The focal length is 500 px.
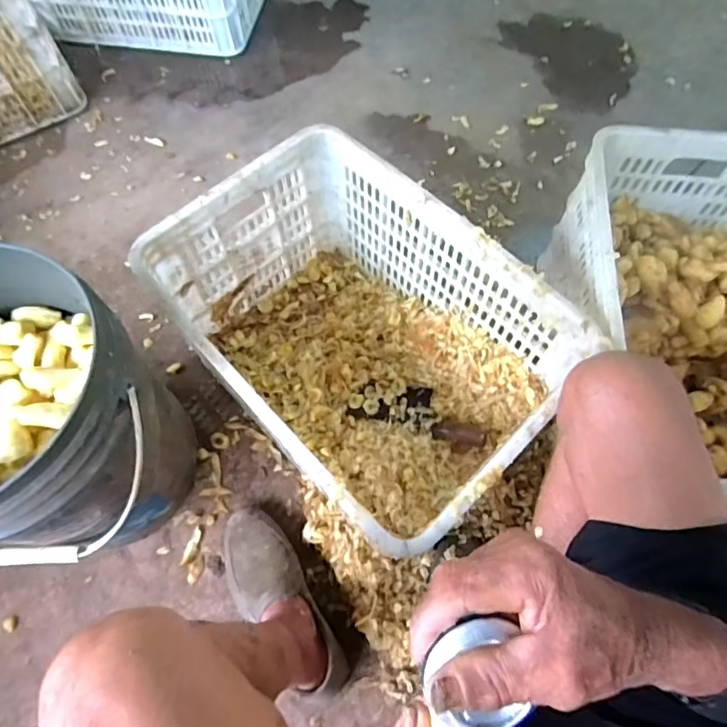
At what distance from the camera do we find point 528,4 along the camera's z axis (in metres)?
1.366

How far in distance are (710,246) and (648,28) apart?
0.924 meters

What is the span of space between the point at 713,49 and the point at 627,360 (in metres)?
1.326

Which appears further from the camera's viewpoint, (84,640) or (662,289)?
(662,289)

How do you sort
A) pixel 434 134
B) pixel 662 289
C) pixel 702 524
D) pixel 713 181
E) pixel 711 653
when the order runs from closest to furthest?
pixel 711 653, pixel 702 524, pixel 662 289, pixel 713 181, pixel 434 134

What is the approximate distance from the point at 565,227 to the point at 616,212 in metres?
0.082

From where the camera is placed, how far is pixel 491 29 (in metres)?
1.322

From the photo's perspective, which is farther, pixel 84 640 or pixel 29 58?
pixel 29 58

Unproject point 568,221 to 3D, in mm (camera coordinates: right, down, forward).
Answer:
(336, -232, 819)

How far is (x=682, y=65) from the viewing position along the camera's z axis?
1.252m

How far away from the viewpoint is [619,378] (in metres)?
0.444

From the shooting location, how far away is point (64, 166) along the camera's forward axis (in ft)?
3.653

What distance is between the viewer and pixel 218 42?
1.262 meters

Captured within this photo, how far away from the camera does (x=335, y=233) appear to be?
0.930 m

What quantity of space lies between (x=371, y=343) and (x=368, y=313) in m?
0.069

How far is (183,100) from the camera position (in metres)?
1.204

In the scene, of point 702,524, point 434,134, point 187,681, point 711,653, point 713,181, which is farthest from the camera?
point 434,134

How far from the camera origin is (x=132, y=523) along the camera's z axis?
68.8 centimetres

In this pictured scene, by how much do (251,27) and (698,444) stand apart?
4.729 ft

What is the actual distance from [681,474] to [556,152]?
0.919 m

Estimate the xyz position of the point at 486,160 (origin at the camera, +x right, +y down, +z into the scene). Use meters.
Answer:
(0.269, -0.447, 1.097)

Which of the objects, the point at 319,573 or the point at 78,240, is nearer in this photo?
the point at 319,573

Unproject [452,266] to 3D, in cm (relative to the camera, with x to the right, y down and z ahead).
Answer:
(13.0, -14.0, 72.6)
